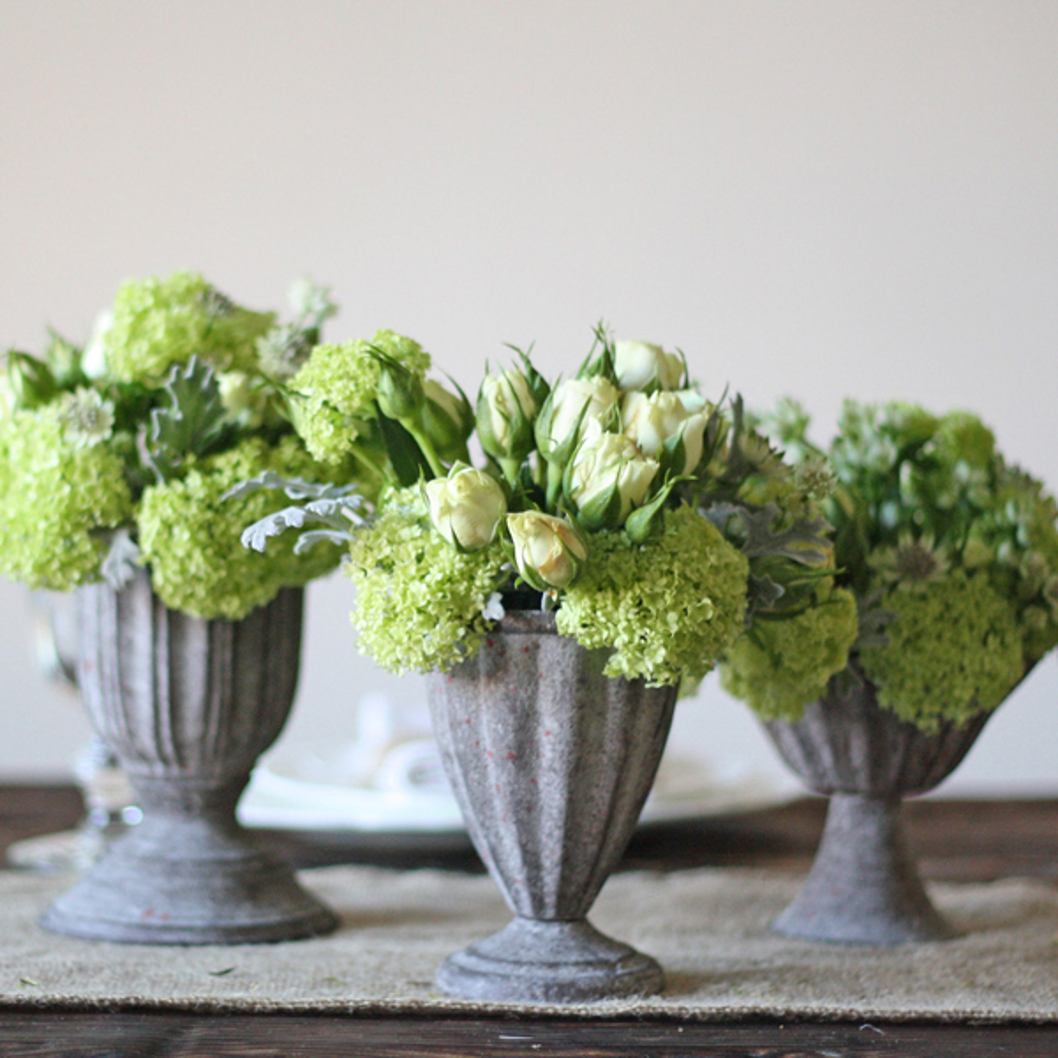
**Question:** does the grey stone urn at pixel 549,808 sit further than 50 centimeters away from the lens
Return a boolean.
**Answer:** True

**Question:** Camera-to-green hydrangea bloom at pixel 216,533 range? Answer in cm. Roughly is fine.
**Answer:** 77 centimeters

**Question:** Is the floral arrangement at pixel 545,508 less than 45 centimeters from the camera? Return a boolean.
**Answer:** False

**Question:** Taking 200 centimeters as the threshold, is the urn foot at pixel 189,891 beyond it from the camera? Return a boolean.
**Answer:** False

